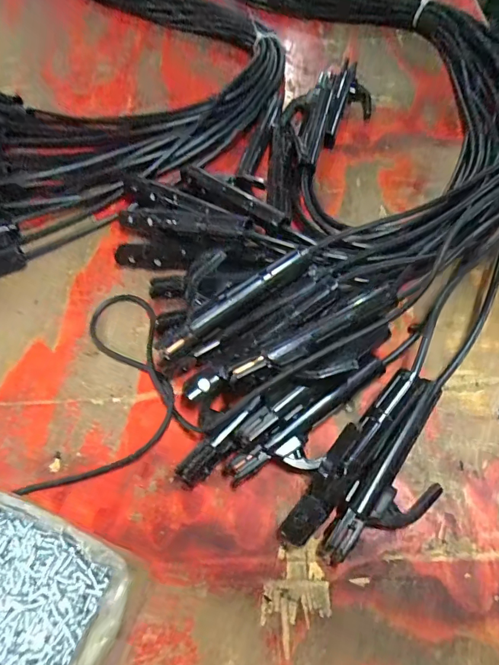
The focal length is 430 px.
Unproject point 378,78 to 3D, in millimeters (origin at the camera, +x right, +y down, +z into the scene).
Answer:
(219, -429, 731)

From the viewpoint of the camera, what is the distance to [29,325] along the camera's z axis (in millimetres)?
537

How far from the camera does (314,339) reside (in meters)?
0.43

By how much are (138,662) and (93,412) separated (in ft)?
0.77

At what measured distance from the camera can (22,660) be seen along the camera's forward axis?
13.78 inches

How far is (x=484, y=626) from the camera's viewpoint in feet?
1.18

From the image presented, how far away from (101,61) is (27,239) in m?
0.43

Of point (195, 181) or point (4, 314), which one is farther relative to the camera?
point (195, 181)

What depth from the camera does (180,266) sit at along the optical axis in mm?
562

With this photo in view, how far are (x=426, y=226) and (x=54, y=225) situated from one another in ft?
1.65

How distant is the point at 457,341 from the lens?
489 millimetres

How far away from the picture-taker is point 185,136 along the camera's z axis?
0.67 metres

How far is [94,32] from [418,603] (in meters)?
1.05

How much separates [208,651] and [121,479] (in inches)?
6.71

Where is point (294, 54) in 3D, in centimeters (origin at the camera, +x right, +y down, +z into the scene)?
(8.3, -51.6, 80.5)

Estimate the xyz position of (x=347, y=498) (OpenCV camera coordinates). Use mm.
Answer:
(90, 152, 396)

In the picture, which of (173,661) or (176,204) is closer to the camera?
(173,661)

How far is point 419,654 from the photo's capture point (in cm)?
35.8

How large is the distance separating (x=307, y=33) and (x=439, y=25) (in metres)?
0.23

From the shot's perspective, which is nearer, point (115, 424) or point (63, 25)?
point (115, 424)

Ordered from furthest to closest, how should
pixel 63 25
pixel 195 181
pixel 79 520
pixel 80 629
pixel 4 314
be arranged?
pixel 63 25 > pixel 195 181 > pixel 4 314 > pixel 79 520 > pixel 80 629

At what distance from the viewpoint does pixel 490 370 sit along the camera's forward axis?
0.47 metres

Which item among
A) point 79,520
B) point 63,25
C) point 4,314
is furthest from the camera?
point 63,25
